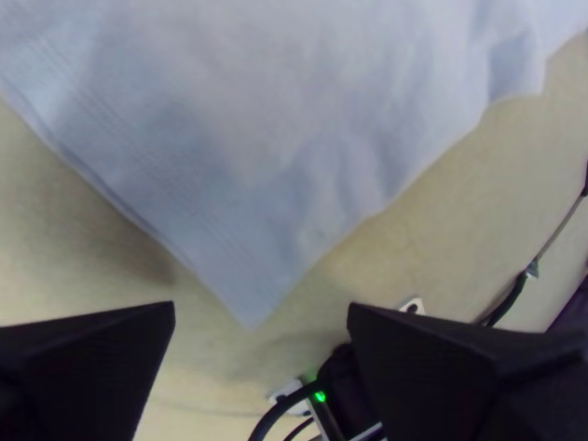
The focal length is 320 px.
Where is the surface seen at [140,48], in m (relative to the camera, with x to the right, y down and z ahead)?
(-0.046, -0.055, 0.081)

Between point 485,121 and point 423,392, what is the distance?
145 mm

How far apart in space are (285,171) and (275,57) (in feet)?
0.138

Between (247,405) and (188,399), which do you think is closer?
(188,399)

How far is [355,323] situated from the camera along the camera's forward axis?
109 mm

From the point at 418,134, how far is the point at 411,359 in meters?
0.099

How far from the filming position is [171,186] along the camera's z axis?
0.348 feet

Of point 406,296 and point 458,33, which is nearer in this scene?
point 458,33

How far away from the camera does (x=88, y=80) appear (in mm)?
79

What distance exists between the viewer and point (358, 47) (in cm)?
10.7

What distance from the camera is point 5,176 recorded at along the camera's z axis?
0.257 feet

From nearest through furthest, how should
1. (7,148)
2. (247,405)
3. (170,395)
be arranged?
(7,148), (170,395), (247,405)

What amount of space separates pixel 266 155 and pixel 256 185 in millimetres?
12

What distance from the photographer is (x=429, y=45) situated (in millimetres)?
117

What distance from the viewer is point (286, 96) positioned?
10.7 centimetres

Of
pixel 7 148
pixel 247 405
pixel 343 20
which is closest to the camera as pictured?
pixel 7 148

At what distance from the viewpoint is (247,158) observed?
11.2 cm

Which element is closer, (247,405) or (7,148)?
(7,148)

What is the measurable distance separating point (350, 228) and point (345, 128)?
0.151ft

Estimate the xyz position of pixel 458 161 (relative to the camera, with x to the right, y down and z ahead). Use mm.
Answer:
(87, -31, 152)

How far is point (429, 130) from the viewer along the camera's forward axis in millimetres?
136

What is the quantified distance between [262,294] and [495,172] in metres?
0.155

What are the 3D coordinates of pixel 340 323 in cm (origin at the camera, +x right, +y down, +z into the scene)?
(2.7, 5.7, 17.3)
